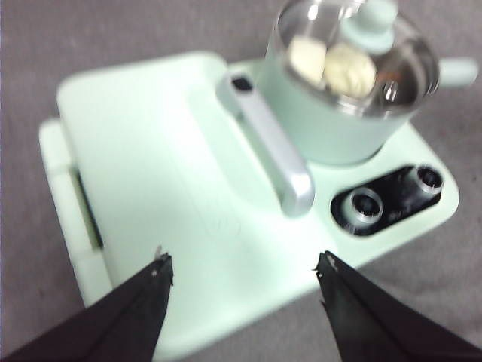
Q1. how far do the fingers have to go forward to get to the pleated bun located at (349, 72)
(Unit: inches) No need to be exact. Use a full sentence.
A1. Looking down the gripper's axis, the fingertips are behind the pleated bun located at (349, 72) by 10 inches.

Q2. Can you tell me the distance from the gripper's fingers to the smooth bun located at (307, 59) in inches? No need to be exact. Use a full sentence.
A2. Distance from the claw tips to the smooth bun located at (307, 59) is estimated at 10 inches.

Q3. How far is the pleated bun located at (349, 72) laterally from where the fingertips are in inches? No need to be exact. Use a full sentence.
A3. To be in line with the pleated bun located at (349, 72), the fingertips should slide 4 inches right.

